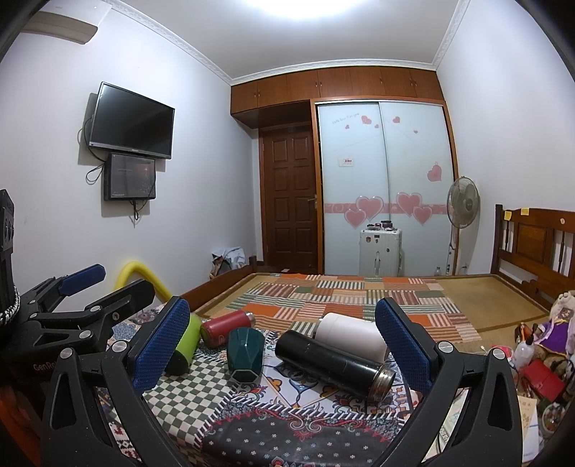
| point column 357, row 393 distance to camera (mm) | 248 |
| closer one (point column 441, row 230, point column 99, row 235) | point column 99, row 235 |
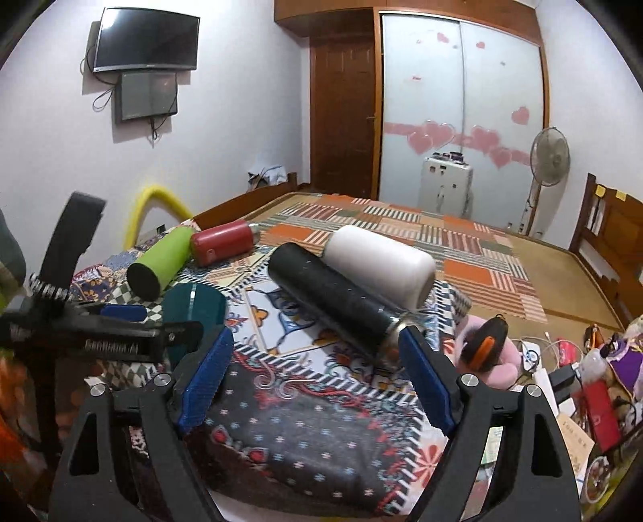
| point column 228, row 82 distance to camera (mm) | 1459 |
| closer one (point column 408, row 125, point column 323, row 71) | point column 408, row 125 |
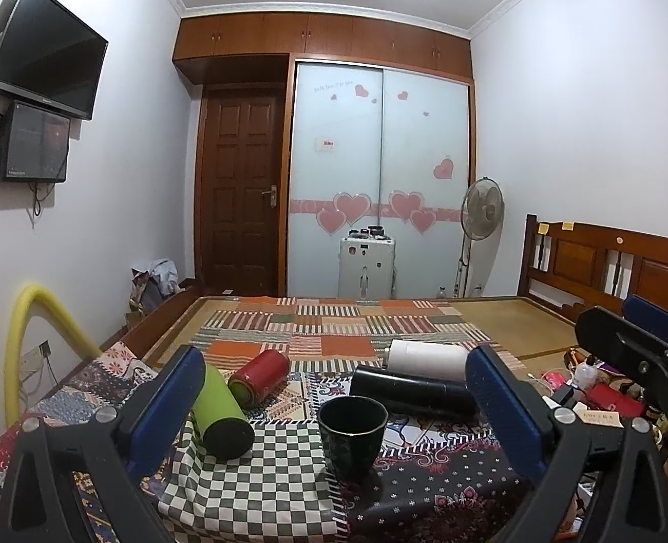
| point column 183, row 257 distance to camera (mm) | 2843 |
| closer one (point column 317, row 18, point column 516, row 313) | point column 516, row 313 |
